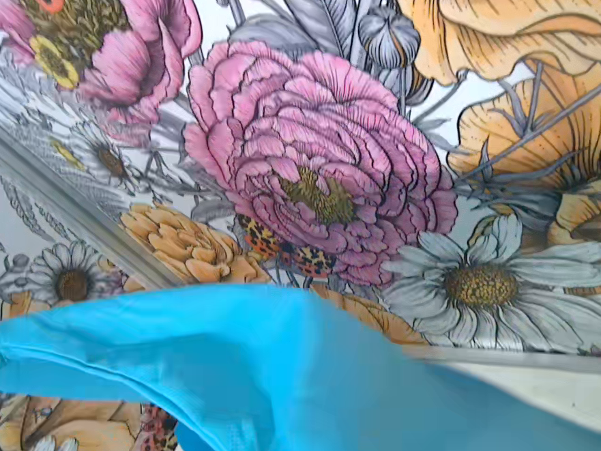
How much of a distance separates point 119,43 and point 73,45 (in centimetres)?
7.2

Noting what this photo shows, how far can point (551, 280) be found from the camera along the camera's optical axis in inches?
18.68

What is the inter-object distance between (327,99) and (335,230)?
200 mm

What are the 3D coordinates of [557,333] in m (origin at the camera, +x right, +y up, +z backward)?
(0.333, -0.132, -0.537)

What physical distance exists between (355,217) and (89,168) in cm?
43.8

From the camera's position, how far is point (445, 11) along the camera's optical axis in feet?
1.086

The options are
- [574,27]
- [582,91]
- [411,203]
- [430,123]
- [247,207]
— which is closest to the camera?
[574,27]

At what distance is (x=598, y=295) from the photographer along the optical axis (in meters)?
0.454

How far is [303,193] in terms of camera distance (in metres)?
0.583

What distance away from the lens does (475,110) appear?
0.376m

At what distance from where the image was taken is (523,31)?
31.0cm

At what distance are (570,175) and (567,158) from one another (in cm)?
1.8

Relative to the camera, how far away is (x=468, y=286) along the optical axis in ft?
1.824

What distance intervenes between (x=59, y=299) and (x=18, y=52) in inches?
14.99

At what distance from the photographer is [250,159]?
580mm

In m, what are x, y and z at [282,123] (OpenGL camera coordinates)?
(-0.014, 0.100, -0.508)

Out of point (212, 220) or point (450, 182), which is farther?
point (212, 220)

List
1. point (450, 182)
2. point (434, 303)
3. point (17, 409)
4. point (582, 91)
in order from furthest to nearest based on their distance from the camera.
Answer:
1. point (17, 409)
2. point (434, 303)
3. point (450, 182)
4. point (582, 91)

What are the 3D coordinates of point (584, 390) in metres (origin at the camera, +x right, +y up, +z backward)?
(0.347, -0.190, -0.498)

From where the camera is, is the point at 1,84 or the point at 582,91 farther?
the point at 1,84

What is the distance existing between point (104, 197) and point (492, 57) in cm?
68.0

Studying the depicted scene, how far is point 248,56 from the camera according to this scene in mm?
462

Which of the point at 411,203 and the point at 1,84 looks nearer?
the point at 411,203
